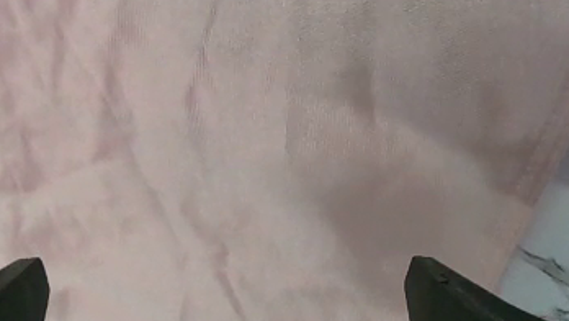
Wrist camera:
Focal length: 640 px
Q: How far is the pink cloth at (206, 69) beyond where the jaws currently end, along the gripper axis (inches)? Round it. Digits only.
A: 3
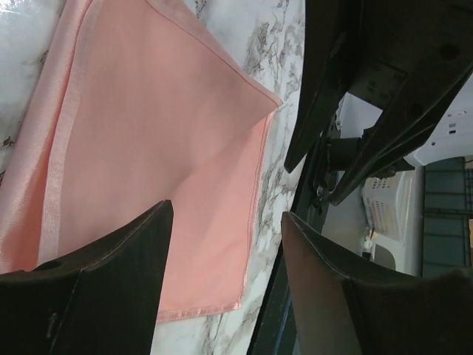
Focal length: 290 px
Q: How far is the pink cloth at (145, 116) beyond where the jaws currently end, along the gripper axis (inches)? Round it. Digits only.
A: 4
